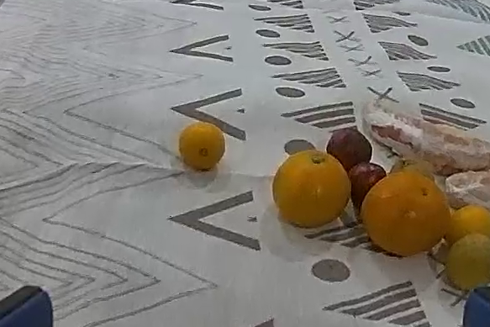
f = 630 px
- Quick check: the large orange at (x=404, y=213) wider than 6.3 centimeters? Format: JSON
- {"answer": false}
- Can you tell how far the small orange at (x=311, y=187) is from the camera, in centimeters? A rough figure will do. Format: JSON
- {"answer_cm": 30}
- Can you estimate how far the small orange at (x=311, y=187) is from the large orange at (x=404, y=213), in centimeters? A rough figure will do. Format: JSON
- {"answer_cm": 5}
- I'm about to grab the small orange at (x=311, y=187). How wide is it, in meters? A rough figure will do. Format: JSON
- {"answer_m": 0.04}
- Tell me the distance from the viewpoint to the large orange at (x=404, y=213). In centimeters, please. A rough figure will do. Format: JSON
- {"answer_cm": 29}
